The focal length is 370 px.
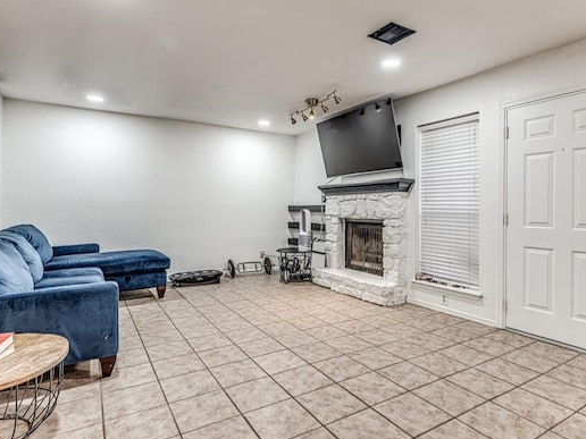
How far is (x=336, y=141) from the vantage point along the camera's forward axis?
525 cm

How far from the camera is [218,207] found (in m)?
6.18

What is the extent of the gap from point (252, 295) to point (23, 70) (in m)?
3.44

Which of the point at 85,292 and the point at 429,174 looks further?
the point at 429,174

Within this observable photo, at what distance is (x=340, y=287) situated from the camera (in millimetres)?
4950

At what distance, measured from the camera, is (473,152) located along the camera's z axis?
3.70m

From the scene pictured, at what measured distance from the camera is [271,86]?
163 inches

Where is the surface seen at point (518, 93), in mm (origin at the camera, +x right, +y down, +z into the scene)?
(2032, -1134, 3215)

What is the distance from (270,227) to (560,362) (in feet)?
15.6

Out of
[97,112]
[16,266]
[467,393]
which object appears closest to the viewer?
[467,393]

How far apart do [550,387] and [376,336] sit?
51.9 inches

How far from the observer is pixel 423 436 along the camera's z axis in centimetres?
180

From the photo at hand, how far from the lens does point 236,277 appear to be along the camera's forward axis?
6118 millimetres

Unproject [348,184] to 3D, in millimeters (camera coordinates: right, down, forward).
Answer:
(785, -496, 5163)

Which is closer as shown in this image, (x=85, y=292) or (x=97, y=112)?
(x=85, y=292)

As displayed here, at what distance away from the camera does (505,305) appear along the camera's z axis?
3342 millimetres

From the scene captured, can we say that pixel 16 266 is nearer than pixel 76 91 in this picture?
Yes

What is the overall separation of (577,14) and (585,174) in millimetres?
1156

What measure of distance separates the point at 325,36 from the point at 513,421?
285 centimetres

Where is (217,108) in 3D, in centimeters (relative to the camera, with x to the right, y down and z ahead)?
(-101, -151, 506)

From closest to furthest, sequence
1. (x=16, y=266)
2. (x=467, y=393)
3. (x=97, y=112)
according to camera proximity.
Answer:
(x=467, y=393) < (x=16, y=266) < (x=97, y=112)

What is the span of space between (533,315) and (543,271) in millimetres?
410

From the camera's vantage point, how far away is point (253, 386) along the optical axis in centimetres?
237
